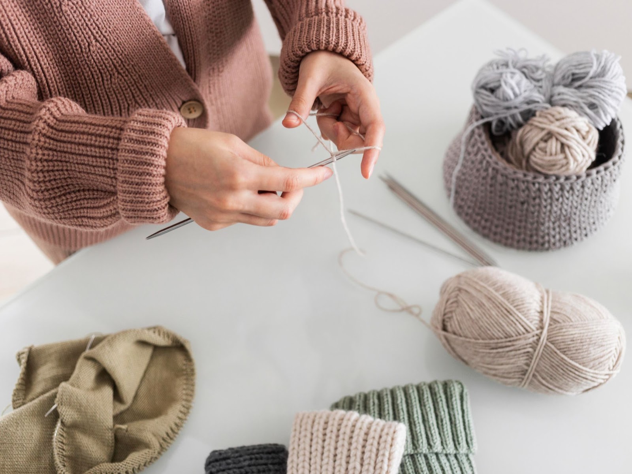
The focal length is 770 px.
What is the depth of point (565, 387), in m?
0.62
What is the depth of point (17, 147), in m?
0.58
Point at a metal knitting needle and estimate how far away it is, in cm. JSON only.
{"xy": [190, 220], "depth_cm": 60.2}
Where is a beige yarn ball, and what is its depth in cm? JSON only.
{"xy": [527, 333], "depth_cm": 62.0}
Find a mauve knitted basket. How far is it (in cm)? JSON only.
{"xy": [533, 193], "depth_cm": 67.0}
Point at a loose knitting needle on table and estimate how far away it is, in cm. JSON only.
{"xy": [413, 238], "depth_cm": 73.9}
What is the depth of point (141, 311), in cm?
71.0
